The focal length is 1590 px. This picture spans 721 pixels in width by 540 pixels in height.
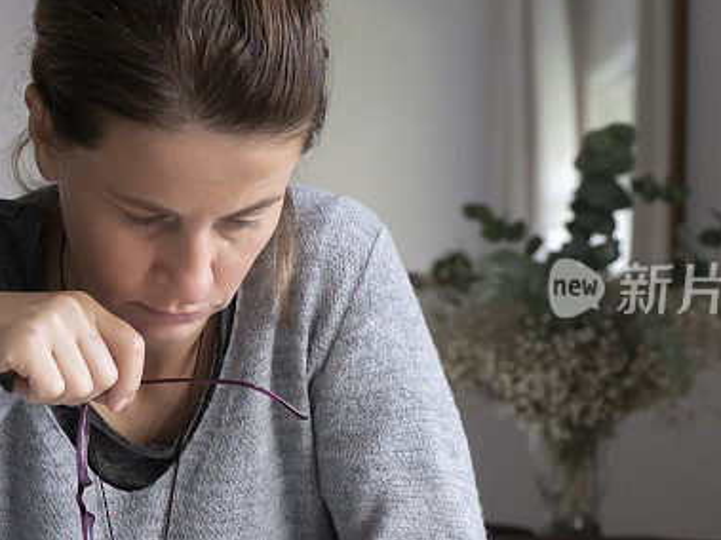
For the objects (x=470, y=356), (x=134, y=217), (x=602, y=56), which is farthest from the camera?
(x=602, y=56)

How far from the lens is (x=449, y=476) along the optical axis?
121cm

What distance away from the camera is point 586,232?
116 inches

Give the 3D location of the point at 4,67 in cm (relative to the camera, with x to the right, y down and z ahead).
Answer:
(-68, -39, 301)

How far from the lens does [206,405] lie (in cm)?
128

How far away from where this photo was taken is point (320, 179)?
3.09m

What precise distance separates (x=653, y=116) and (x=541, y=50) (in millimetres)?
252

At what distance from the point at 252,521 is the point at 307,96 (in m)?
0.35

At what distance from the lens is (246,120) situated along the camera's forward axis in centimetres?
112

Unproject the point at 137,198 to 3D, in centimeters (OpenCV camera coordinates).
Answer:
(-16, -5, 112)

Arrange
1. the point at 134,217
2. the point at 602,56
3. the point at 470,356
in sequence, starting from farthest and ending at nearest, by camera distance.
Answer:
the point at 602,56 → the point at 470,356 → the point at 134,217

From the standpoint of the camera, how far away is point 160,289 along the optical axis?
1.15 m

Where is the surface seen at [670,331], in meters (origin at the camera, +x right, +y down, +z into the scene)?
(0.52, 0.10, 2.71)

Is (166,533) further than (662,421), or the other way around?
(662,421)

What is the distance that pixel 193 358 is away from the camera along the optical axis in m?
1.32

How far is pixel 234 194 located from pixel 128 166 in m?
0.08

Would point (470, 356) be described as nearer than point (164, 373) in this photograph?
No

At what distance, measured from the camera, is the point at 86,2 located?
1.17m

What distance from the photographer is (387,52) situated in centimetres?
316

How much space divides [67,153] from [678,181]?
82.9 inches

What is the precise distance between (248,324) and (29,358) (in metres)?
0.32

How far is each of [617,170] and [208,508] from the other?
1844 mm
